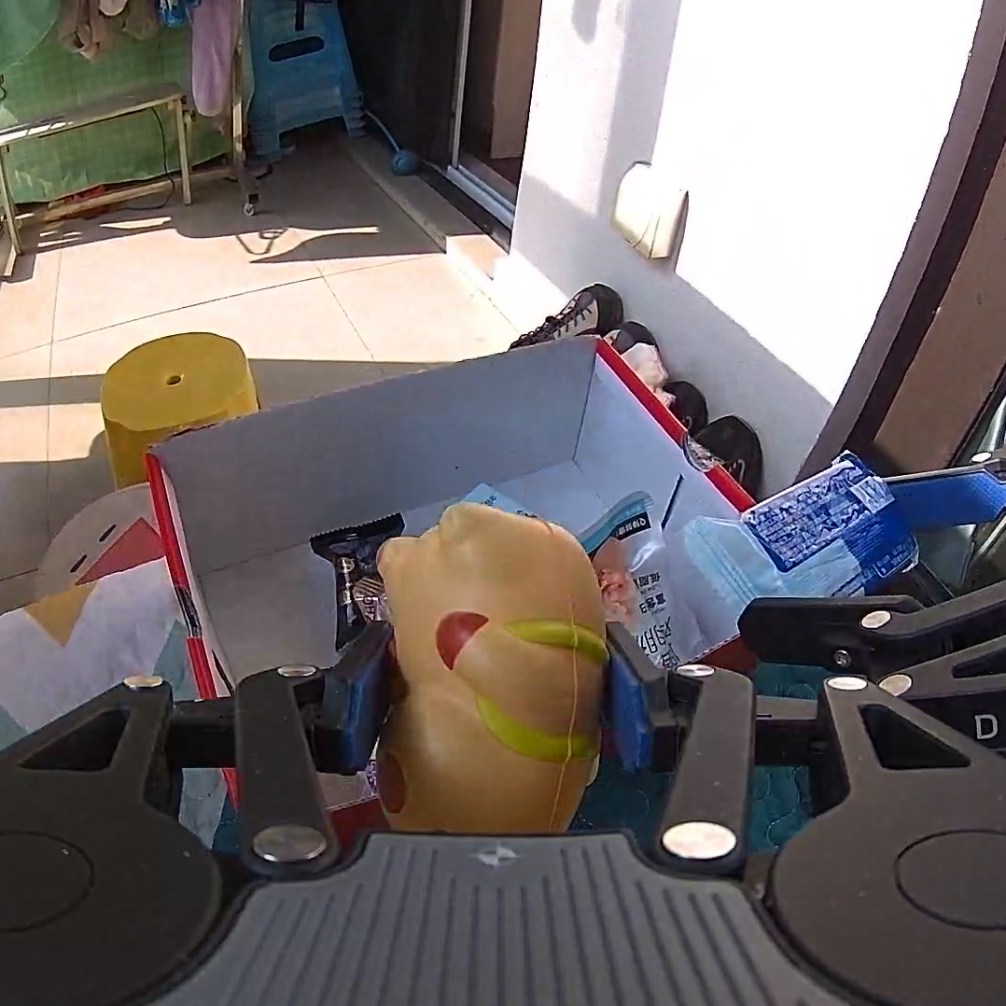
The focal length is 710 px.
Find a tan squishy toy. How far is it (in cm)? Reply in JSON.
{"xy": [490, 738], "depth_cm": 10.9}
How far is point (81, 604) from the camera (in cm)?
36.8
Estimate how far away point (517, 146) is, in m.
1.719
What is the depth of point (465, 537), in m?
0.125
